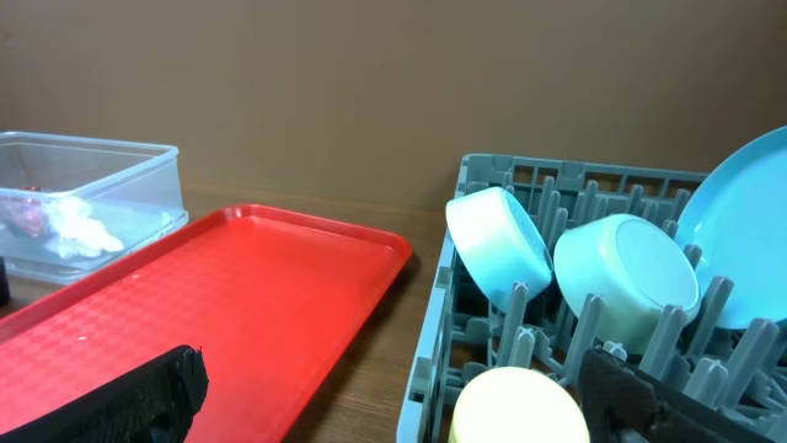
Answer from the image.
Question: quick check: the red tray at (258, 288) left or right of the tool tip
Answer: Relative to the end effector, the red tray falls on the left.

Question: Estimate how much forward motion is left before the fingertips draw level with the red tray.
Answer: Depth-wise, along the approach, the red tray lies in front of the fingers by 29.0 centimeters.

